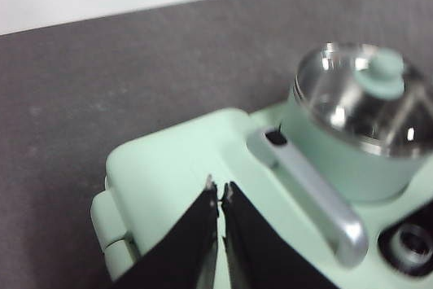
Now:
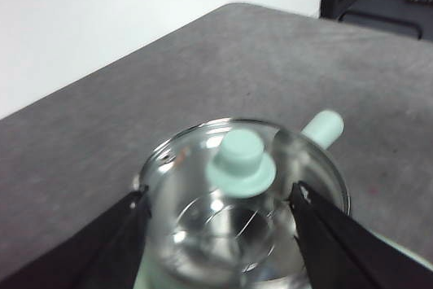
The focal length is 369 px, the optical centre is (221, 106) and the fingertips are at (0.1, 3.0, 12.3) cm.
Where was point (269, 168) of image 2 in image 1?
[400, 86]
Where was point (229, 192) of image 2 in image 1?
[366, 90]
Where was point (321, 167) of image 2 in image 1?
out of view
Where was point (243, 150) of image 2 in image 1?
[389, 65]
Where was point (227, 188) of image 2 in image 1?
[366, 87]
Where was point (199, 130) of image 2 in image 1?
[353, 48]
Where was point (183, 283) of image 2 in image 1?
[324, 126]
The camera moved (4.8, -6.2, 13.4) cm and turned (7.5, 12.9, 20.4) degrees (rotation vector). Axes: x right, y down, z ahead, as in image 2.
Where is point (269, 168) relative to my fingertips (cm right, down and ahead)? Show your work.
Same point in image 1: (400, 86)
Lens distortion: small
With the camera's turn undone = (400, 86) rotated by (-7.5, -12.9, -20.4) degrees = (298, 91)
Shift in y = 91 - 168 = -77 px
Pixels from centre = 91 - 106 = -15 px
Depth = (focal length * move down - pixels from centre * move ahead) / shift = (369 * (-6.2) - (-15) * 13.4) / (-77) = (-2287.8 - (-201)) / (-77) = -2086.8 / (-77) = 27.1 cm
Right of the camera = (x - centre x) * depth / focal length = (269 - 221) * 27.1 / 369 = 3.5 cm
Down from the camera = (y - centre y) * depth / focal length = (168 - 106) * 27.1 / 369 = 4.6 cm
From the fingertips = (right, down, depth) - fingertips = (3.5, 4.6, 27.1) - (0.1, 3.0, 12.3) = (3.4, 1.6, 14.8) cm
Between the fingers? no
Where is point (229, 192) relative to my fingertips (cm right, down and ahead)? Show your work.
Same point in image 1: (366, 90)
Lens distortion: small
With the camera's turn undone = (366, 90) rotated by (-7.5, -12.9, -20.4) degrees = (272, 105)
Shift in y = 105 - 192 = -87 px
Pixels from centre = 105 - 106 = -1 px
Depth = (focal length * move down - pixels from centre * move ahead) / shift = (369 * (-6.2) - (-1) * 13.4) / (-87) = (-2287.8 - (-13.4)) / (-87) = -2274.4 / (-87) = 26.1 cm
Right of the camera = (x - centre x) * depth / focal length = (229 - 221) * 26.1 / 369 = 0.6 cm
Down from the camera = (y - centre y) * depth / focal length = (192 - 106) * 26.1 / 369 = 6.1 cm
From the fingertips = (right, down, depth) - fingertips = (0.6, 6.1, 26.1) - (0.1, 3.0, 12.3) = (0.5, 3.1, 13.8) cm
Between the fingers? no
